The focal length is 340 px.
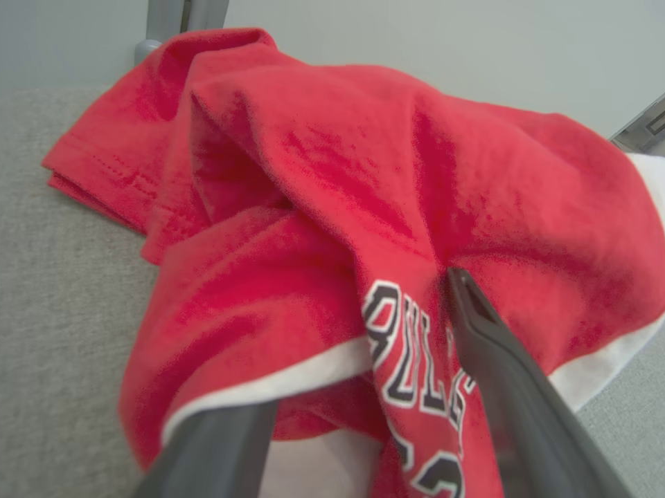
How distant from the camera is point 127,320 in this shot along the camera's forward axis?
0.13 metres

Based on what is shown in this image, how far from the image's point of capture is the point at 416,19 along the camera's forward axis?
503mm

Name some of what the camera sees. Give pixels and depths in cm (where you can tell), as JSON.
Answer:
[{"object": "grey seat", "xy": [8, 277], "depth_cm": 14.2}, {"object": "clothing", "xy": [340, 173]}]

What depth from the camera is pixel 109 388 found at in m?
0.12

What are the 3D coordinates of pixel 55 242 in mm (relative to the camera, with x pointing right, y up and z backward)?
(-114, 3, -149)

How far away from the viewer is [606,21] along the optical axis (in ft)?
1.73

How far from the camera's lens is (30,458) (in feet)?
0.34

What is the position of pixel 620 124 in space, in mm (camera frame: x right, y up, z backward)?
(676, 297, -734)

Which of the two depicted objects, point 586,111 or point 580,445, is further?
point 586,111

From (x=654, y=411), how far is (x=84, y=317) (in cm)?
34.5

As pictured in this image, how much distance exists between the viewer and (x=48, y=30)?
408 millimetres

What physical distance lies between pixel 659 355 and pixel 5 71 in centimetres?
75.3

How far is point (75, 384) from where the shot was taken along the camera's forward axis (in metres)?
0.12

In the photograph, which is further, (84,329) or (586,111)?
(586,111)

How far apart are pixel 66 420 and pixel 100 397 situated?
0.44 inches

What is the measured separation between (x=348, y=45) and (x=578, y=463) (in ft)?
1.89

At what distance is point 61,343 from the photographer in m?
0.12

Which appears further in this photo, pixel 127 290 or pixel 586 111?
pixel 586 111
